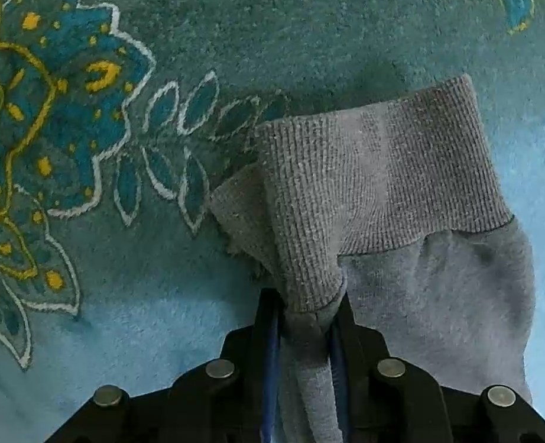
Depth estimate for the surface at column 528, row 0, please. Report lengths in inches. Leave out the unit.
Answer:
7.1
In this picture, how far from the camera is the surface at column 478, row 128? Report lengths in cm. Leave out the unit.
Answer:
12.8
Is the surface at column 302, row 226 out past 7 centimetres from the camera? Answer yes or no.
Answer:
Yes
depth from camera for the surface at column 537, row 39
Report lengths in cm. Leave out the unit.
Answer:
19.0
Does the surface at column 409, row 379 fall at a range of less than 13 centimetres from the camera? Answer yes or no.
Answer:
Yes
